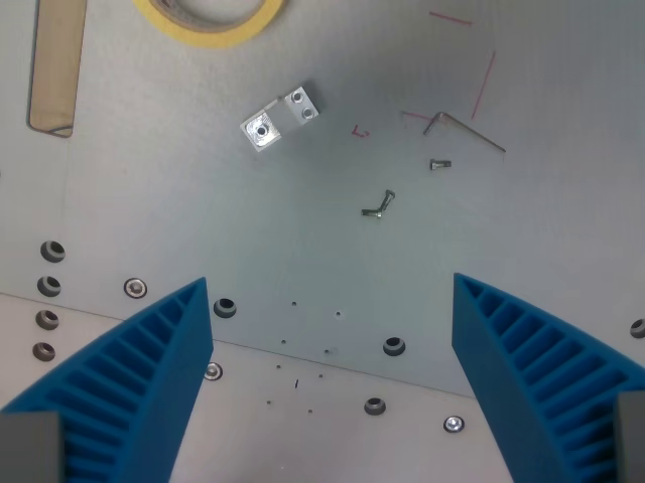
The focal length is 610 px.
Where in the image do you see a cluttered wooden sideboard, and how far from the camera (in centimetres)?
The camera can't see the cluttered wooden sideboard from here.
How far does the Allen key lie from the point of view of this shot? Round it.
That's 43 cm.
Not the pixel distance, the real one: how far is the surface at column 275, row 110 from the surface at column 61, row 356? Round it.
It's about 27 cm.
Where in the image do you see a small shiny metal bracket, and how far from the camera (in centimetres)?
column 280, row 118, 41 cm
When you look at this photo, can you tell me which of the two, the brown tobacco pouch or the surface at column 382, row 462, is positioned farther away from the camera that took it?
I don't see the brown tobacco pouch anywhere in the frame.
Range to the surface at column 535, row 211? Round it.
45 cm, roughly.
